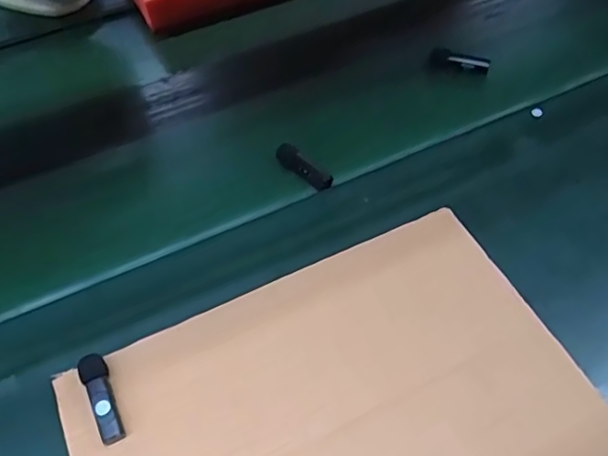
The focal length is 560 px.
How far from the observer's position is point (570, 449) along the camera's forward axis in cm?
38.8

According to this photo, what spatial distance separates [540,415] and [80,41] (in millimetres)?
713

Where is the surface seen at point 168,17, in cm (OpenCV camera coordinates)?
(-16.4, -25.4, 67.7)

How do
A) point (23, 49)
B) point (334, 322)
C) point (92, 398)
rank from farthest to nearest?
point (23, 49)
point (334, 322)
point (92, 398)

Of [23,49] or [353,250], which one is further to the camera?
[23,49]

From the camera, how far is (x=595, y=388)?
0.41 meters

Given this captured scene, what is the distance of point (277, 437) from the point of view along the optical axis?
0.39m

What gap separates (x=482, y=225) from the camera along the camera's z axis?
48.4 cm

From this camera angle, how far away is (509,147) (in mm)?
535

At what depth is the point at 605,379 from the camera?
409mm

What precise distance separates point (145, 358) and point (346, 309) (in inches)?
6.36

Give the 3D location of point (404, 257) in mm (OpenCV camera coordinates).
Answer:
(85, 25, 482)

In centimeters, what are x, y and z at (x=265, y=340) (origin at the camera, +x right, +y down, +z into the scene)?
(-3.0, 8.7, 43.4)

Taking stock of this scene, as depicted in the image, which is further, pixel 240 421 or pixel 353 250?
pixel 353 250

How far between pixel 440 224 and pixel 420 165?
0.221 feet

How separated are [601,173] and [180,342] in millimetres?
392

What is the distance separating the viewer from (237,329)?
43.7 centimetres

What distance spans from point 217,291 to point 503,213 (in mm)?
256

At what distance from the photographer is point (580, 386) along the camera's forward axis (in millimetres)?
410

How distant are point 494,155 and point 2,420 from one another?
1.521 feet

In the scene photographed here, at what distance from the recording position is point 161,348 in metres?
0.42

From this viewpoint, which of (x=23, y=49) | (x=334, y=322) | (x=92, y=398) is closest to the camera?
(x=92, y=398)

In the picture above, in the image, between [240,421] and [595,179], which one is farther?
[595,179]
